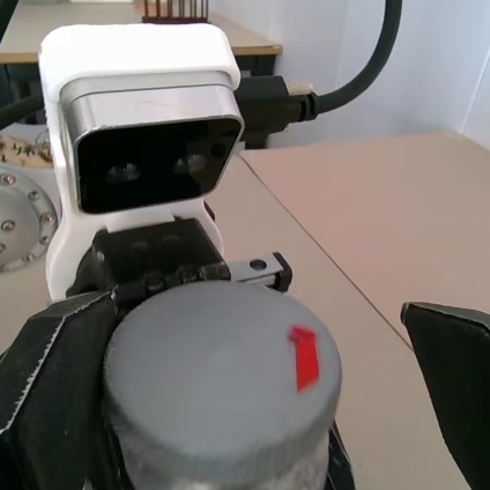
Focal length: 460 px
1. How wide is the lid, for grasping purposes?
1.7 inches
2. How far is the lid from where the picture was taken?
3.3 inches
